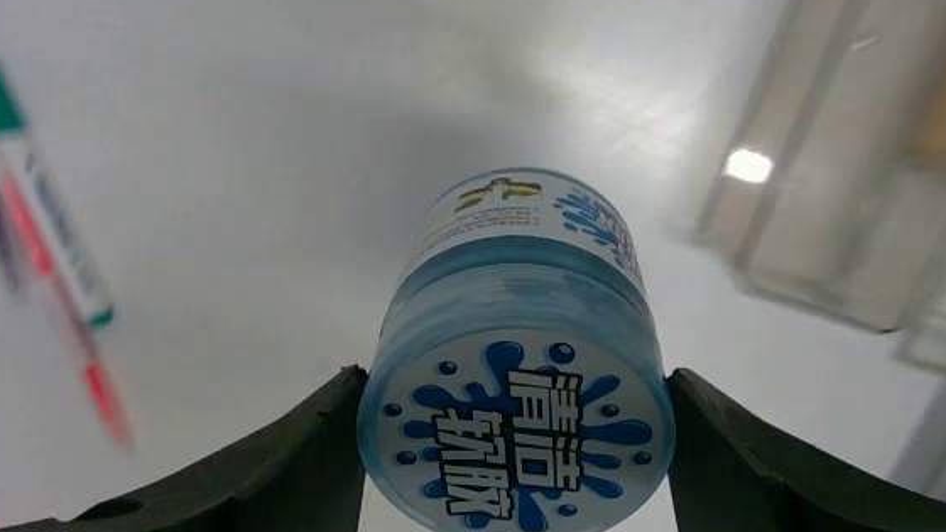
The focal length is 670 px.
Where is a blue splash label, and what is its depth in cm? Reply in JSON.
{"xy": [521, 439], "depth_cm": 12.5}
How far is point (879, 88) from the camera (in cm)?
30.1
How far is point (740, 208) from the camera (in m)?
0.32
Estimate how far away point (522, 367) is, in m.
0.12
